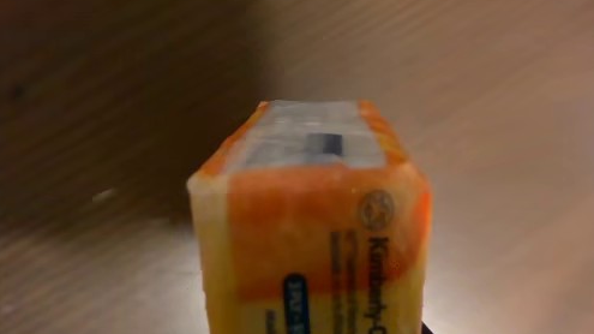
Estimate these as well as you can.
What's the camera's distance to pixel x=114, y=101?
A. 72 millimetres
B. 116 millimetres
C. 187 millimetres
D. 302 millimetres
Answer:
B
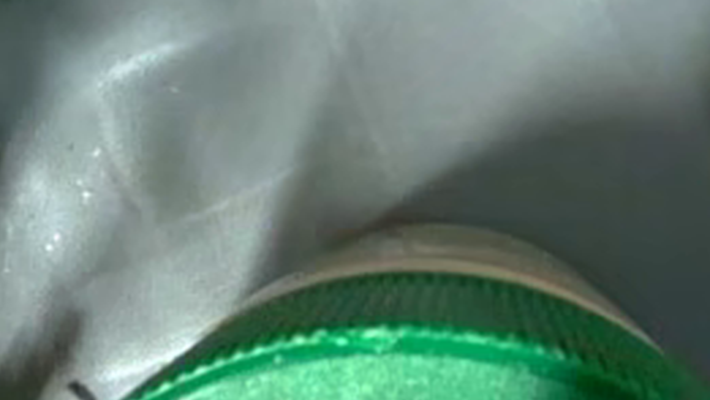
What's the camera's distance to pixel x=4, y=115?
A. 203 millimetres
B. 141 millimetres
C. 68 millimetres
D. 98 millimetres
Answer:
B
